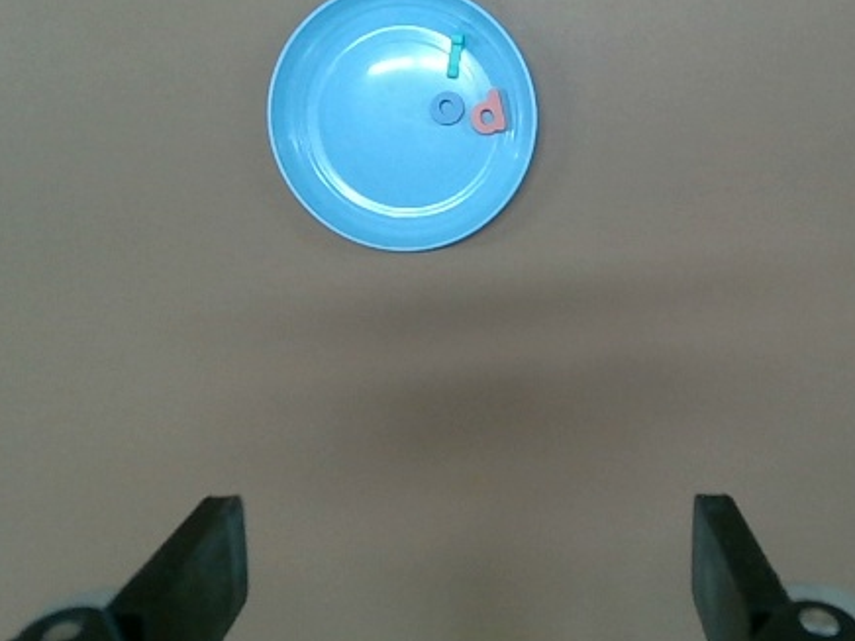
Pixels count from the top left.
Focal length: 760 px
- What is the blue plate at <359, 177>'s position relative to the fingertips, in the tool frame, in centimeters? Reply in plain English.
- Looks like 11.3 centimeters to the left, 6.1 centimeters up and 42.5 centimeters forward.
